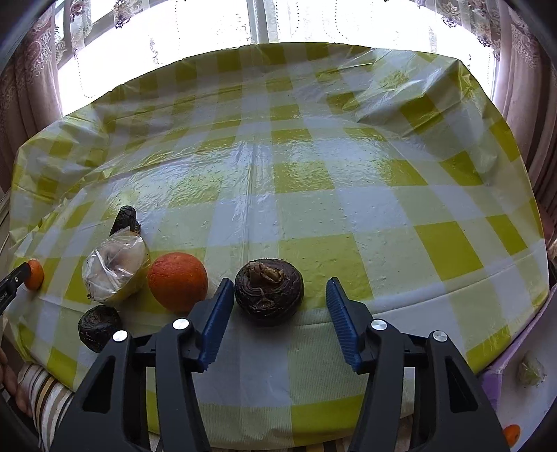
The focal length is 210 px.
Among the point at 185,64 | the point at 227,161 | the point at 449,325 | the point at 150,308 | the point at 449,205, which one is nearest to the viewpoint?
the point at 449,325

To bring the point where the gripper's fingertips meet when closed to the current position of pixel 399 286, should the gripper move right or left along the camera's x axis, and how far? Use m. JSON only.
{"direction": "right", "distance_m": 0.077}

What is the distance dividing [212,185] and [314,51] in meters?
0.468

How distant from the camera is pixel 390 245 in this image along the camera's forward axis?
0.145m

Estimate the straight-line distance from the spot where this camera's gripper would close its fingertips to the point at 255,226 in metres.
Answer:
0.062

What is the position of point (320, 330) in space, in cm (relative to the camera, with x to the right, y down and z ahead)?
(2.3, 5.7, 11.1)

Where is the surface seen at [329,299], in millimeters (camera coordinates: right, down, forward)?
(27, 38, 111)

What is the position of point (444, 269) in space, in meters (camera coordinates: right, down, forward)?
(0.124, 0.029, 0.125)

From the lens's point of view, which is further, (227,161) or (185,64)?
(185,64)

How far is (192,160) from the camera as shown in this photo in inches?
10.53

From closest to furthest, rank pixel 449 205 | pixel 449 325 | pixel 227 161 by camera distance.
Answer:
pixel 449 325 < pixel 449 205 < pixel 227 161

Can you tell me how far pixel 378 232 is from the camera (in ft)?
0.509

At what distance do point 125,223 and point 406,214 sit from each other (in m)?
0.246

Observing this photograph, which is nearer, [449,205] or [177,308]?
[177,308]

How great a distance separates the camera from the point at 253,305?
0.106 meters

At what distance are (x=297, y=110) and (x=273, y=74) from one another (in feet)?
0.526

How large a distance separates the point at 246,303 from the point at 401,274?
0.339 feet

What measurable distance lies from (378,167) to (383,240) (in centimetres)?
11.2

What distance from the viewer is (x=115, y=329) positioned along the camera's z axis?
98mm

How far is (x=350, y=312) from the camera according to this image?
0.274 ft

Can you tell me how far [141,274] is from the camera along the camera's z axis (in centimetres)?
12.1

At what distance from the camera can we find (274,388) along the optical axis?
9.0cm

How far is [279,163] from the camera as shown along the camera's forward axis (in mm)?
234

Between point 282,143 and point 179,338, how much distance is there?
265mm

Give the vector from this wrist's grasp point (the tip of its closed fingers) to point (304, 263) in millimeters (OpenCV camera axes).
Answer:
(15, -15, 14)

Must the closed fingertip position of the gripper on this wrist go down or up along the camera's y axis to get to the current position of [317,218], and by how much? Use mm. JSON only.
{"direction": "up", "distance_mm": 47}

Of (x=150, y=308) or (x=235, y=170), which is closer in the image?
(x=150, y=308)
